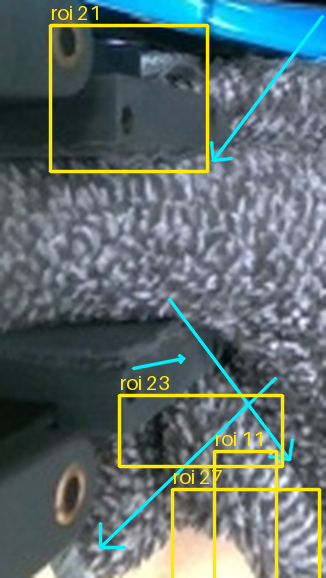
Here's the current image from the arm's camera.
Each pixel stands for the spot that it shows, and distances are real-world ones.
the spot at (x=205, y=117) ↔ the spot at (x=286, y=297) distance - 24 mm
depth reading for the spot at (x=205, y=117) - 83 mm
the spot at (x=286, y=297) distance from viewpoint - 83 mm
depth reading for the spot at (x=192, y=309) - 83 mm
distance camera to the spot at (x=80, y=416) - 75 mm
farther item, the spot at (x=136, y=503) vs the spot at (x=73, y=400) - The spot at (x=136, y=503)
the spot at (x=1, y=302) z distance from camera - 78 mm
